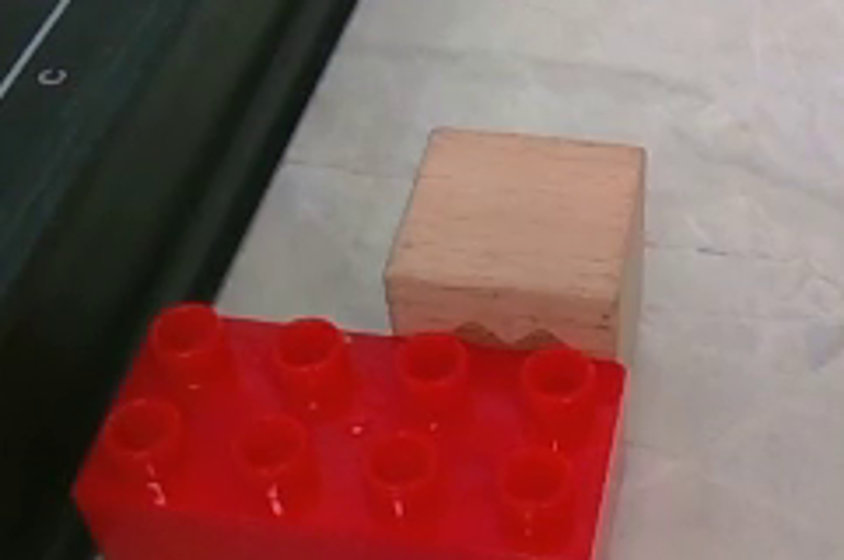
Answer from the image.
If the arm slides the red brick seen at (355, 467) to the left in the image, does that move it away from or toward the wooden block seen at (516, 236)? away from
To get the red brick seen at (355, 467) sliding toward the wooden block seen at (516, 236), which side of it do I hit, left or right, camera view? left
